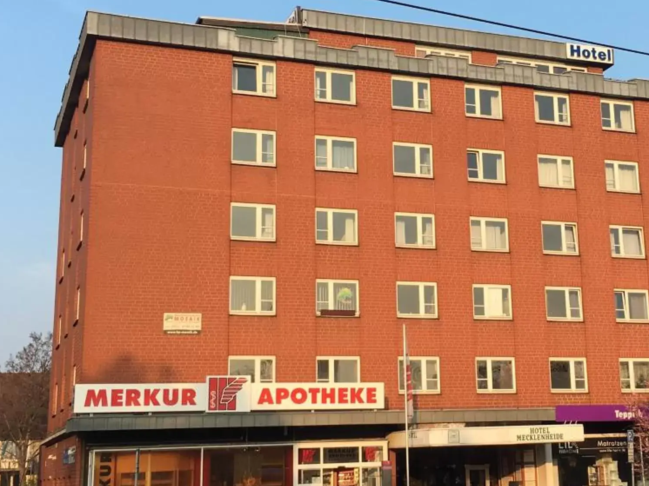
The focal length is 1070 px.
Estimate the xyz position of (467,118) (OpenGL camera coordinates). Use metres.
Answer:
(5.89, 5.13, -43.74)

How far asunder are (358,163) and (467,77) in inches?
249

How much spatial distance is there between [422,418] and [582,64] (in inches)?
883

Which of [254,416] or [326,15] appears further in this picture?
[326,15]

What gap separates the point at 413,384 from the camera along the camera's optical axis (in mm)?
40565

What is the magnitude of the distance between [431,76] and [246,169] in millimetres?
8877

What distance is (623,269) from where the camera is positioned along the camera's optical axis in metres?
44.5

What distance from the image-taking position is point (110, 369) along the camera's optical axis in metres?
37.5

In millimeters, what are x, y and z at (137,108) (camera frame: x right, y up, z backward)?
(-6689, 4886, -39560)

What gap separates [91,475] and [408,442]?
406 inches

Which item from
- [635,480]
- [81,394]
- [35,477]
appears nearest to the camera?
[81,394]

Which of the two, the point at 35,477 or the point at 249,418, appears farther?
the point at 35,477

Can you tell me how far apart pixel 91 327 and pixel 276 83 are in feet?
37.7

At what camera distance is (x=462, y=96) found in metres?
43.8

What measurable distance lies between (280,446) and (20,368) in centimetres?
4715

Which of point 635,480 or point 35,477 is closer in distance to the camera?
point 635,480

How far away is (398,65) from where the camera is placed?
43072 millimetres

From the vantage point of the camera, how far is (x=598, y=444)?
140 feet

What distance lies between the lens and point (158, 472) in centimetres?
3696

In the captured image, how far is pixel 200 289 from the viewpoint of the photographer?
128ft

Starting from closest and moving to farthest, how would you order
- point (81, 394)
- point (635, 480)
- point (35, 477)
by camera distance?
1. point (81, 394)
2. point (635, 480)
3. point (35, 477)

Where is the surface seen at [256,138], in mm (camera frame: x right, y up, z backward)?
(-2538, 3962, -40857)

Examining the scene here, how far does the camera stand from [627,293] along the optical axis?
146 feet
